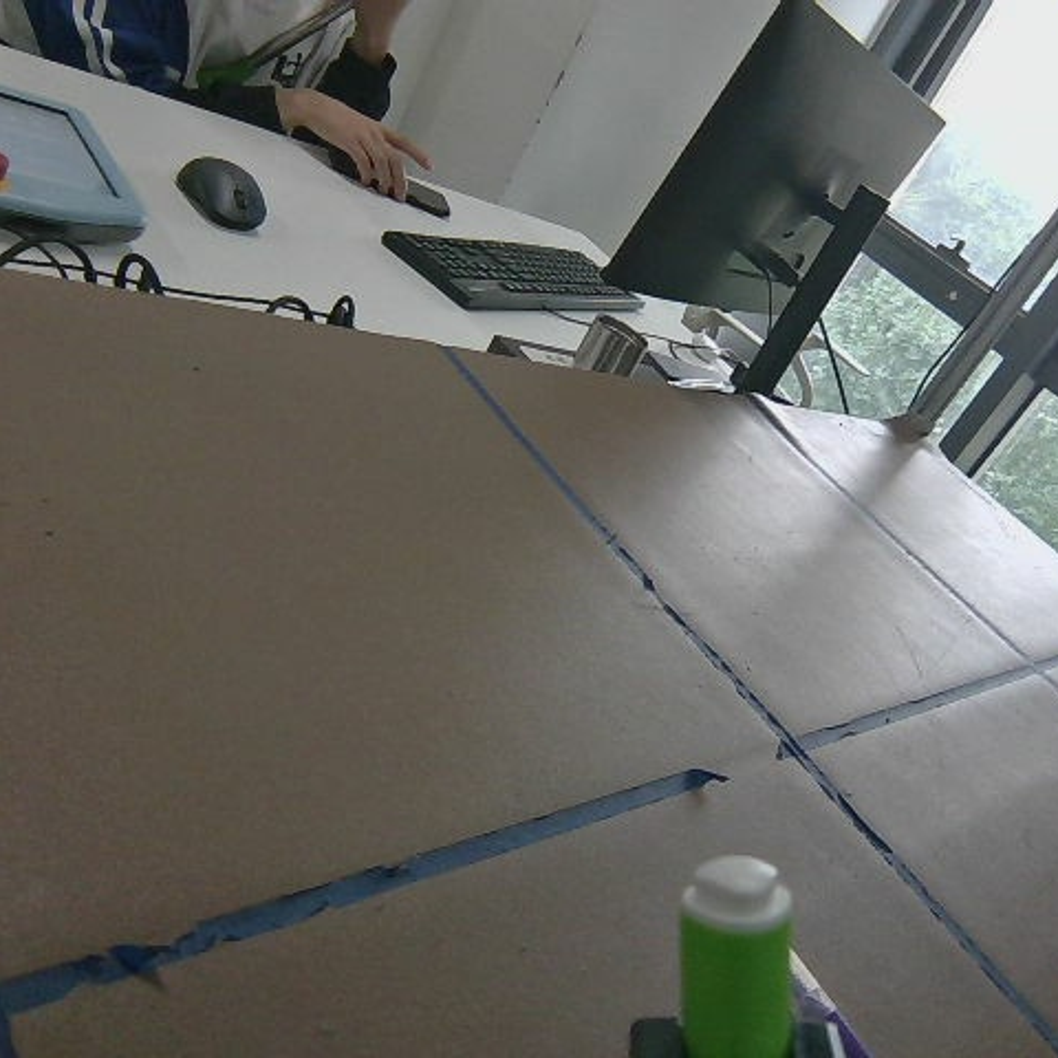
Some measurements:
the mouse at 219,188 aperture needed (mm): 85
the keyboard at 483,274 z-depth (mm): 1224
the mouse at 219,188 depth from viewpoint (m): 0.987
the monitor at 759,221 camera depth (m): 1.131
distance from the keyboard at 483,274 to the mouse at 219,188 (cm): 32.0
